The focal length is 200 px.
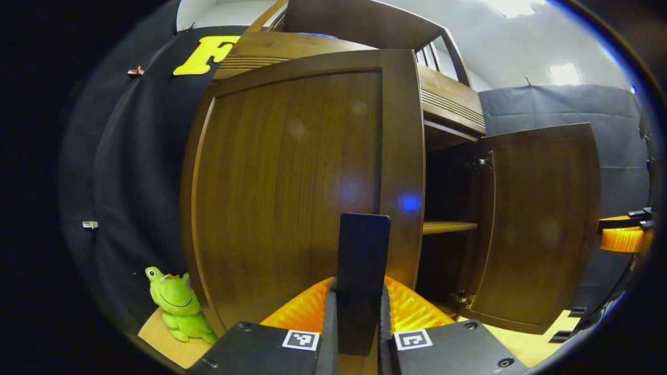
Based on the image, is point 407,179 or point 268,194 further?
point 268,194

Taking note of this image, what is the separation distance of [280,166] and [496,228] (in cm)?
42.9

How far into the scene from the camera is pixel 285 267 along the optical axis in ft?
0.554

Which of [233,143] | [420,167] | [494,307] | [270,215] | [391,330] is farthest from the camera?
[494,307]

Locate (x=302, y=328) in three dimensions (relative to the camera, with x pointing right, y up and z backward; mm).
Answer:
(-18, -77, -74)

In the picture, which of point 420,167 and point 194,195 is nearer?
point 420,167

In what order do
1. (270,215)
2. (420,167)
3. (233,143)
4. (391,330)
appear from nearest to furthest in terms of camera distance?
(391,330) < (420,167) < (270,215) < (233,143)

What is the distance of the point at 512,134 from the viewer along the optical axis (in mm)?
276

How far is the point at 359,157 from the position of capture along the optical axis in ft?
0.499

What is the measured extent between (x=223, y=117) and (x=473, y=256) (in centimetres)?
55.9

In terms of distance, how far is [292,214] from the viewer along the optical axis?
6.63 inches

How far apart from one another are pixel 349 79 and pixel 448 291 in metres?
0.583

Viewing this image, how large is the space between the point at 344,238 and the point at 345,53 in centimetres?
19.1

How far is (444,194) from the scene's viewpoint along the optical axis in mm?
478

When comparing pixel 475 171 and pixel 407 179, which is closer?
pixel 407 179

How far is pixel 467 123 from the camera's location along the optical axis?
13.36 inches

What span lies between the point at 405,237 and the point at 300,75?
19.4 cm

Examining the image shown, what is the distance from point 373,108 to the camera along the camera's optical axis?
0.151m

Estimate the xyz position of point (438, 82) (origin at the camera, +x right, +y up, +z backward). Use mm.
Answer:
(221, 262, -335)

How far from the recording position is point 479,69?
6.111ft

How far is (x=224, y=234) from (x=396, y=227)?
0.595ft

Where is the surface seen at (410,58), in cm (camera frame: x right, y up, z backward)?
(6.7, 13.6, -13.9)

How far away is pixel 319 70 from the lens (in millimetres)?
164
